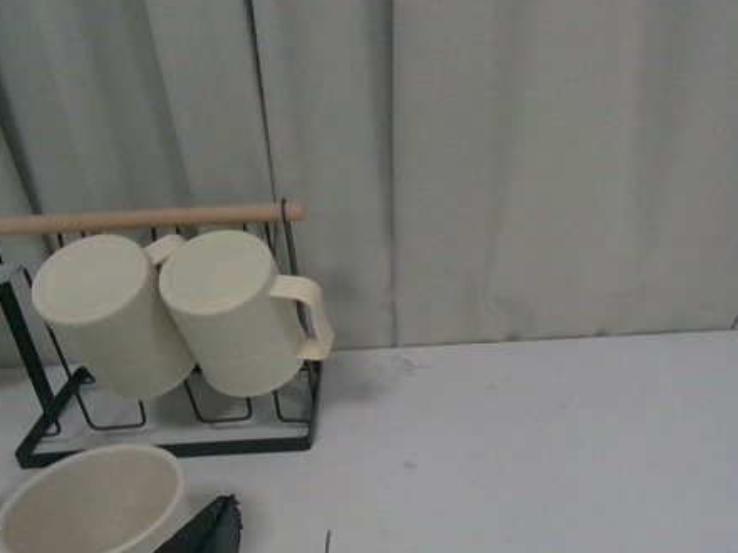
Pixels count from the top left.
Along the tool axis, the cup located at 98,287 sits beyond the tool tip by 30.3 cm.
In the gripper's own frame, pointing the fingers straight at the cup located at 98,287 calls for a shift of 21.8 cm to the left and 10.5 cm down.
